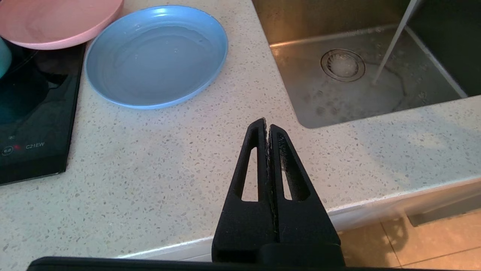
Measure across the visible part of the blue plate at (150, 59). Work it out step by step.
Physical span ≈ 20.4 cm
Endpoints: (86, 77), (227, 38)
Apparent span = √((227 − 86)² + (77 − 38)²) = 146 px
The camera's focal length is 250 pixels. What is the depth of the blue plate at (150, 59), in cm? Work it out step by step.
Distance from the camera = focal length × physical span ÷ apparent span = 250 × 20.4 ÷ 146 = 34.9 cm
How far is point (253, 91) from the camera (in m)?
0.345
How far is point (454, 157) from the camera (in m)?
0.287
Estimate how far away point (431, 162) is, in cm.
28.5
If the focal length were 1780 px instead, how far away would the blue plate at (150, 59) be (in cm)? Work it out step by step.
Distance from the camera = focal length × physical span ÷ apparent span = 1780 × 20.4 ÷ 146 = 248.7 cm
